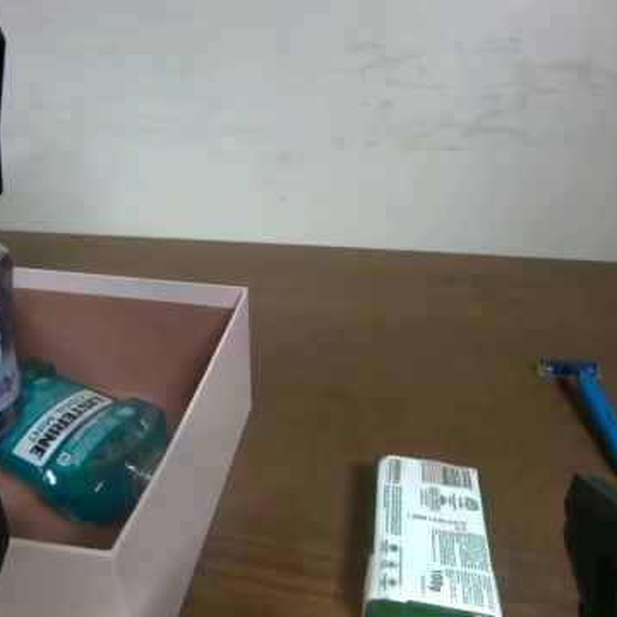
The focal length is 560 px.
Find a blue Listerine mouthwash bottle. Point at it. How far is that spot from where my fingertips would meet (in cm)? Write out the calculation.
Where the fingertips would meet: pixel (269, 510), depth ~ 9.5 cm
Blue Listerine mouthwash bottle: pixel (83, 446), depth ~ 29.7 cm
Forward = object depth - fingertip depth = 29.7 - 9.5 = 20.2 cm
Right of the fingertips ~ -10.0 cm
Down from the fingertips ~ 4.0 cm
Straight-line distance = sqrt(forward**2 + right**2 + down**2) = sqrt(20.2**2 + (-10.0)**2 + 4.0**2) = 22.9 cm
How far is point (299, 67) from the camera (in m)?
0.552
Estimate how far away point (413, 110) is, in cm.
55.8
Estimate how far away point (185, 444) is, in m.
0.239
